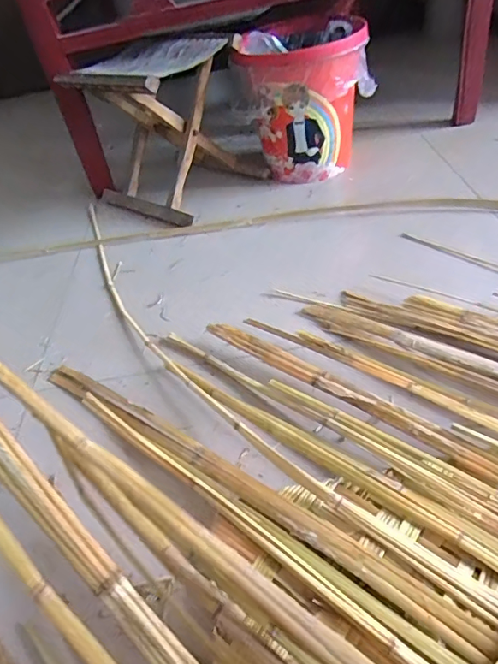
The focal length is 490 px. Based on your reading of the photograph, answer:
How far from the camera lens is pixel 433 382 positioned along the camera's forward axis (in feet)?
2.053

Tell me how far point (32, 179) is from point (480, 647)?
145.2cm

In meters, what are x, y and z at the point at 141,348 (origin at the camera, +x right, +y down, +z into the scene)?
(-0.171, 0.027, 0.785)

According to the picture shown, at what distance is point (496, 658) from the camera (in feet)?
1.302

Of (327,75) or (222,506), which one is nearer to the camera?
(222,506)

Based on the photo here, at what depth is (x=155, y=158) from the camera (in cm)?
135.0

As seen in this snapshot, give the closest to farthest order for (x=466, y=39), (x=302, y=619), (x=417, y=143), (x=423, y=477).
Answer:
(x=302, y=619) → (x=423, y=477) → (x=466, y=39) → (x=417, y=143)

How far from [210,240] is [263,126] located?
0.969 feet

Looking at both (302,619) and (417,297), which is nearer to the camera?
(302,619)

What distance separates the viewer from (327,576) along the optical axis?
455mm

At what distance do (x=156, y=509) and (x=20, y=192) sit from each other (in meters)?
1.235

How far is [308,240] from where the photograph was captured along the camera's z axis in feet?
3.025

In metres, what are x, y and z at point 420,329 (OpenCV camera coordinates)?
(0.242, -0.003, 0.698)

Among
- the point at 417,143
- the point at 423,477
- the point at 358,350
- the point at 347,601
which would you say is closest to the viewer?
the point at 347,601

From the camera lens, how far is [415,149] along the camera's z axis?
1.207 m

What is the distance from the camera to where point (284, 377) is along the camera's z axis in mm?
661

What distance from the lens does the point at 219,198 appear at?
1.135 meters

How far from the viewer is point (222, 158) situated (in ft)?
3.918

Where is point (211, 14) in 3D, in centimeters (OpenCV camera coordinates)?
(-8.5, -72.8, 113.5)

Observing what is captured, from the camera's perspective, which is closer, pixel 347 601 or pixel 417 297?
pixel 347 601

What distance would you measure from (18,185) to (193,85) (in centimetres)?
63.8

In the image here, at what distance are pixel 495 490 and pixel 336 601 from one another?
0.196m

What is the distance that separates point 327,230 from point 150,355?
40.6cm
